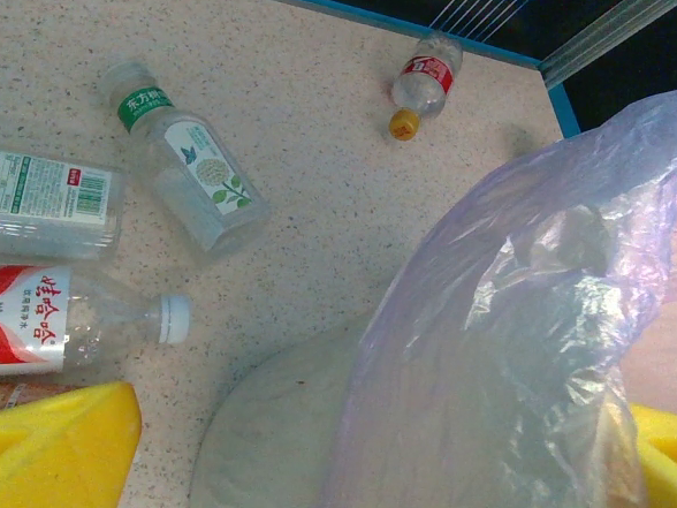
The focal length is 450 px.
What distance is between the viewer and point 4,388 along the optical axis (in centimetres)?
23.4

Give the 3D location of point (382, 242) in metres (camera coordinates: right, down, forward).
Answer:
(0.044, -0.012, 0.450)

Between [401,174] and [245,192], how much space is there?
0.744ft

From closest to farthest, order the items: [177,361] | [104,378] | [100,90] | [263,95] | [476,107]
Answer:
[104,378], [177,361], [100,90], [263,95], [476,107]

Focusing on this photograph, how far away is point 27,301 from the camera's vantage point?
0.766 ft

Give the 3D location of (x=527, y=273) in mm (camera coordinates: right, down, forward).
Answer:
(33, 3, 78)

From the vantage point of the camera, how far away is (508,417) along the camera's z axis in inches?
2.69

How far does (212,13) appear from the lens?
16.93 inches

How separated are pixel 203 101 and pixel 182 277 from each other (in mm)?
163

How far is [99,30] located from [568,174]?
406mm

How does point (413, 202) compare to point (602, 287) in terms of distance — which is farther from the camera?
point (413, 202)

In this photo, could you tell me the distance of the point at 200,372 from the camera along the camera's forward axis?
0.326 metres

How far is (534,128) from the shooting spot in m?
0.664

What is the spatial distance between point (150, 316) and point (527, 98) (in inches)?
25.06

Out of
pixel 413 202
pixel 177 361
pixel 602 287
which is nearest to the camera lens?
pixel 602 287

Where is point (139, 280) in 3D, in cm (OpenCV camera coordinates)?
(-14.5, 1.9, 32.3)

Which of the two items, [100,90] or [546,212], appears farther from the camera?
[100,90]

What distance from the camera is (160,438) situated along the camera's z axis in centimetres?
30.0

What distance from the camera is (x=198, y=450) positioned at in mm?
310

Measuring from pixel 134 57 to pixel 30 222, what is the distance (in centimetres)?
19.7

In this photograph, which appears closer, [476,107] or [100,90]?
[100,90]

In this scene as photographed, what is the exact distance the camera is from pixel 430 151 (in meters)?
0.529

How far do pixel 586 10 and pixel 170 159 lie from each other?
673 millimetres
